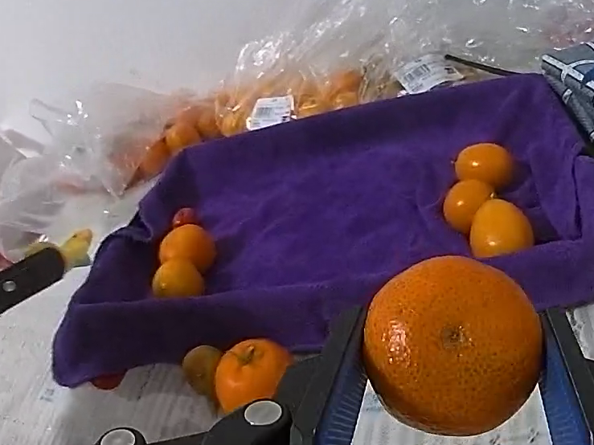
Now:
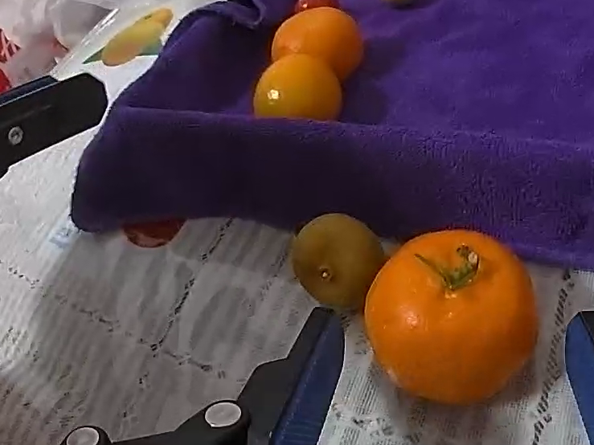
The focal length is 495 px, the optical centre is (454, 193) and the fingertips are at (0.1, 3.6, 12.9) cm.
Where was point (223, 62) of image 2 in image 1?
[132, 268]
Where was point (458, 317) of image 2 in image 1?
[248, 377]
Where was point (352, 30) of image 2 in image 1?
[205, 238]
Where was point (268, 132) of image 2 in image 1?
[163, 307]
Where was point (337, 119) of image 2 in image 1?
[203, 294]
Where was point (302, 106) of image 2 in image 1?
[181, 290]
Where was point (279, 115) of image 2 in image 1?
[168, 297]
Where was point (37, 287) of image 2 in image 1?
[37, 428]
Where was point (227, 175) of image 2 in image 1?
[145, 337]
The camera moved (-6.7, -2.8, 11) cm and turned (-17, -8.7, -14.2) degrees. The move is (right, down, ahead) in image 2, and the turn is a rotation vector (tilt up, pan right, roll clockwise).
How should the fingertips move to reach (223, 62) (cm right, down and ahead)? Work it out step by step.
Match in image 1: (132, 268)
Lens distortion: too large to triangulate
Depth by eye ≈ 21.4 cm
Right of the camera ≈ -11.1 cm
Down from the camera ≈ -6.3 cm
Offset = (right, down, depth) - fingertips = (-11.1, -6.3, 21.4) - (0.1, 3.6, 12.9) = (-11.2, -9.9, 8.5) cm
Between the fingers? no
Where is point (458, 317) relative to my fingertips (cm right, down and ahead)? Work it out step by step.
Match in image 1: (248, 377)
Lens distortion: too large to triangulate
Depth by eye ≈ 10.2 cm
Right of the camera = (x - centre x) · depth / focal length = (458 - 454) · 10.2 / 495 = 0.1 cm
Down from the camera = (y - centre y) · depth / focal length = (317 - 193) · 10.2 / 495 = 2.6 cm
Offset = (right, down, depth) - fingertips = (0.1, 2.6, 10.2) - (0.1, 3.6, 12.9) = (0.0, -1.0, -2.7) cm
Between the fingers? maybe
